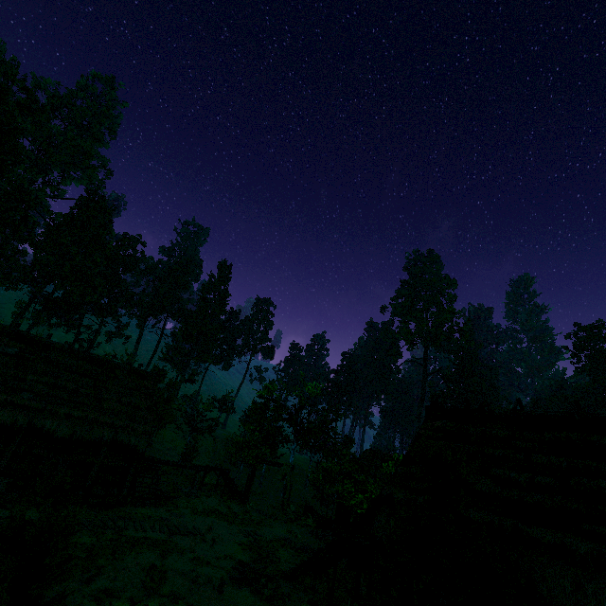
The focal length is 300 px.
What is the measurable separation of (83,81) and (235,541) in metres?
81.4

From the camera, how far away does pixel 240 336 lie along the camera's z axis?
66500 mm

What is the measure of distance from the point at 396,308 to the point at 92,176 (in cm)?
6534

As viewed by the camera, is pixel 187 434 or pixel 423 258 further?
pixel 423 258

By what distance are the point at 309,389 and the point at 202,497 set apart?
19.7 m

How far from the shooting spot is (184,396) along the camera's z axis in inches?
2454

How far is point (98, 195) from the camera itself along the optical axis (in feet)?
145

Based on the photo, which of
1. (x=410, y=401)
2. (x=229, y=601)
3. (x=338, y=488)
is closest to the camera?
(x=229, y=601)

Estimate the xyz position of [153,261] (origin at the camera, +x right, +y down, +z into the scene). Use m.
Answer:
(-30.95, -8.55, 62.88)

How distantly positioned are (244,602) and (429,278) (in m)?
67.7

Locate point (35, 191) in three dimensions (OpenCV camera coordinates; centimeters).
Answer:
(-3959, -1647, 4484)

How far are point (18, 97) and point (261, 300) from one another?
50192 millimetres

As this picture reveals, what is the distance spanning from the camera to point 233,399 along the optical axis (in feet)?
188

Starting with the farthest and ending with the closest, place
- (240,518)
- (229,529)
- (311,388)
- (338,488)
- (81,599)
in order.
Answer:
1. (311,388)
2. (338,488)
3. (240,518)
4. (229,529)
5. (81,599)

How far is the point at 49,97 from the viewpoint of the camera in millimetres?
53594

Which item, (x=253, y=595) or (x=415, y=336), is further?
(x=415, y=336)

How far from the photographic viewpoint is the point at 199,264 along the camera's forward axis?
68812mm

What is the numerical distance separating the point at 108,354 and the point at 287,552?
4628 cm

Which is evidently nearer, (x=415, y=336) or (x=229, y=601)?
(x=229, y=601)

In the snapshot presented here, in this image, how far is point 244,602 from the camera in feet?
33.8

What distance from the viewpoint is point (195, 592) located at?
408 inches

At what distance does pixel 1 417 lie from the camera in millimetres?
14703

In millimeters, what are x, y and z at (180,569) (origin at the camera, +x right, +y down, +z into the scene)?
(-4635, 10075, 11453)
